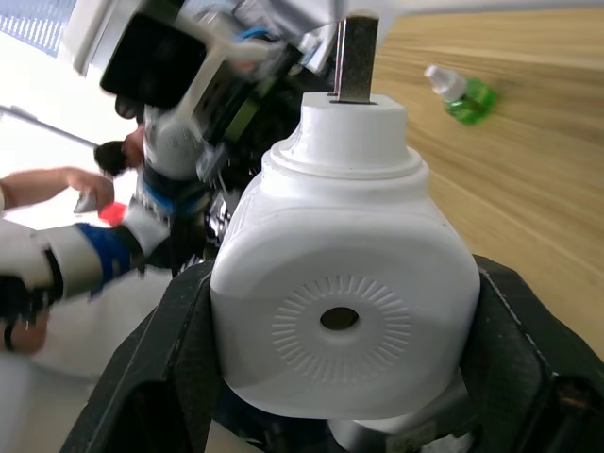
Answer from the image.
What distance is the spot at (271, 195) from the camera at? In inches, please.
Maybe 3.1 inches.
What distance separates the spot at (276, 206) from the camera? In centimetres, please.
7.4 centimetres from the camera.
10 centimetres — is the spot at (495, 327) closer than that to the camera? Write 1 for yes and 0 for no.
1
